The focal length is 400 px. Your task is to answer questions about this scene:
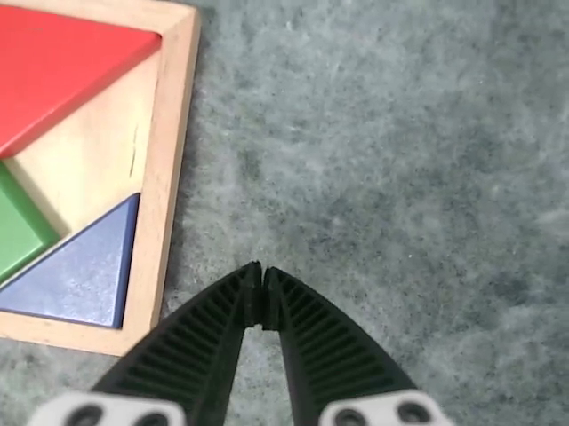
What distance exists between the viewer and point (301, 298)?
0.367 feet

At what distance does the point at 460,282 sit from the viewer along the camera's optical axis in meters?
0.152

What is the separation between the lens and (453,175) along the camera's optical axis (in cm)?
14.7

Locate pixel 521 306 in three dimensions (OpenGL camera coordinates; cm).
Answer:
(9.0, -3.7, -15.1)

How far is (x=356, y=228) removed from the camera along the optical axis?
0.150 meters

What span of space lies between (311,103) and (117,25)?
6.9 cm

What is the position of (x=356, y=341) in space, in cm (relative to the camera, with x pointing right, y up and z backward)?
(1.8, -3.1, -9.5)

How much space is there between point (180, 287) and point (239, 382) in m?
0.044

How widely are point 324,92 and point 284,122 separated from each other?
0.018 meters

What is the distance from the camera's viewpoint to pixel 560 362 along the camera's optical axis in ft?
0.502

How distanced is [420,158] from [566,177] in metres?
0.053

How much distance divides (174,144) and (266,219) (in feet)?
0.138

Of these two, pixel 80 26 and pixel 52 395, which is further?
pixel 52 395

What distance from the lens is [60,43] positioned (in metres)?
0.132

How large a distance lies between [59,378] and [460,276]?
0.157 metres

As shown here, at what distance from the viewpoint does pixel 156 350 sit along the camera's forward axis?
0.089 meters

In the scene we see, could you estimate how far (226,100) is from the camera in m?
0.144

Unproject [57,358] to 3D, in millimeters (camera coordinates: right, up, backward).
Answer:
(-85, -57, -154)

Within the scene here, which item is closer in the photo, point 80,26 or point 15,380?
point 80,26

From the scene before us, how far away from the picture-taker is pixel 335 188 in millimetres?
148
